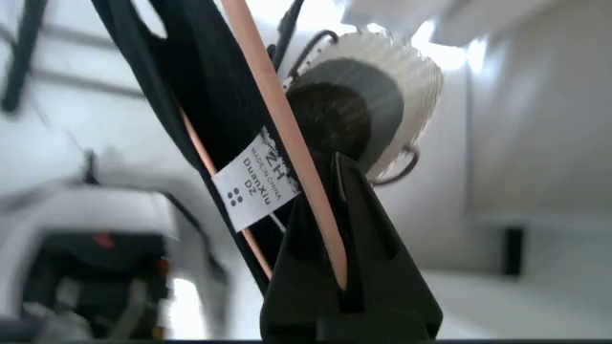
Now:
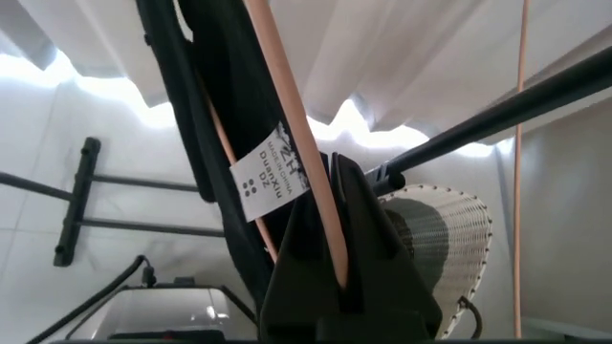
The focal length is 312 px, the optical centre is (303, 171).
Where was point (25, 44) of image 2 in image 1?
out of view
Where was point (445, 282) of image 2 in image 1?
[393, 143]
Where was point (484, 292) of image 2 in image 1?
[436, 190]
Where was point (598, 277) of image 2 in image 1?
[538, 168]
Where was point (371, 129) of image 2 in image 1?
[343, 19]
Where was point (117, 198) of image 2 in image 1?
[67, 53]
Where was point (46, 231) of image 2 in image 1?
out of view
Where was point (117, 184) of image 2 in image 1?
[67, 39]
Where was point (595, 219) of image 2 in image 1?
[545, 115]
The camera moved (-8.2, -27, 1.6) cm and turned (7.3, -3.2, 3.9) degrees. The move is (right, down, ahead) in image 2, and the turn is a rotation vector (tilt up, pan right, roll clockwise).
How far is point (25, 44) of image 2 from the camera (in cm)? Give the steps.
Match in image 1: out of view, so can't triangulate
Estimated depth ≈ 84.8 cm
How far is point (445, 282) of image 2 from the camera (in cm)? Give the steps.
Match in image 1: (393, 143)
Lens distortion: small
Corrected for the turn = (393, 143) rotated by (-7.3, 3.2, -3.9) degrees = (411, 176)
Disparity in y = 176 - 282 = -106 px
Pixels from centre = 176 - 171 = 5 px
Depth = (focal length × move down - pixels from centre × move ahead) / disparity = (312 × (-27) - 5 × 1.6) / (-106) = (-8424 - 8) / (-106) = -8432 / (-106) = 79.5 cm
